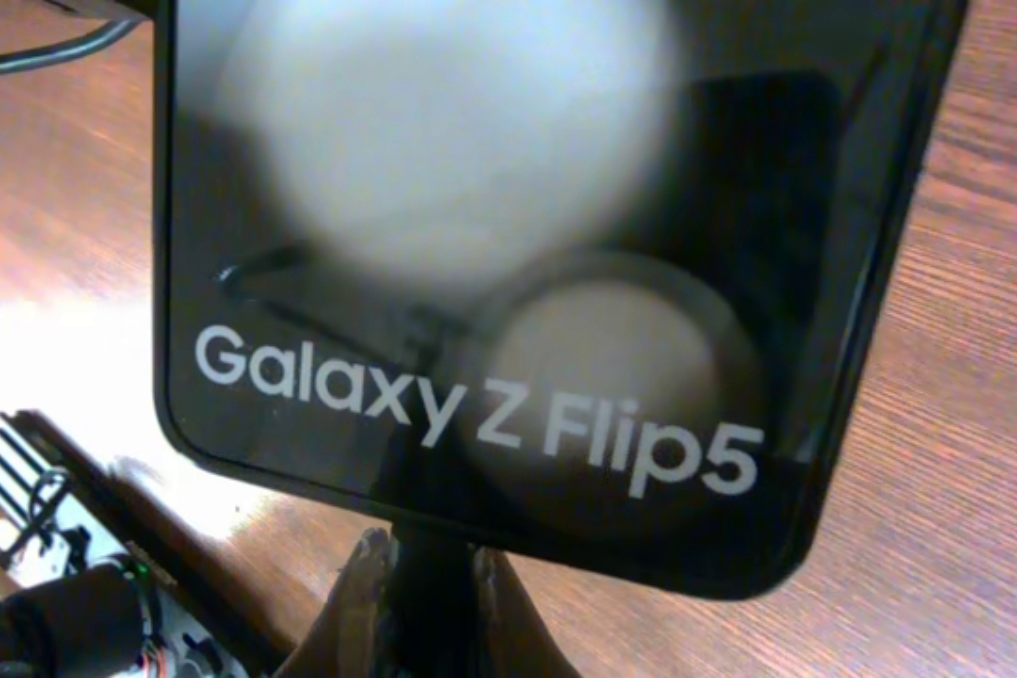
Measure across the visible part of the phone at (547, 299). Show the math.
Actual span: about 7.0 cm
Opposite edges: (155, 299), (880, 299)
Span in the image = 880 - 155 = 725 px
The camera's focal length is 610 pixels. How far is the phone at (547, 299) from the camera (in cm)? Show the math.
Depth = focal length * actual span / span in the image = 610 * 7.0 / 725 = 5.9 cm
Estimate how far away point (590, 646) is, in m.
0.26
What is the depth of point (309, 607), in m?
0.34
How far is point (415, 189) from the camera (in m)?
0.06
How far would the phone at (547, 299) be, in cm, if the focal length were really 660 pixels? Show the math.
Depth = focal length * actual span / span in the image = 660 * 7.0 / 725 = 6.4 cm
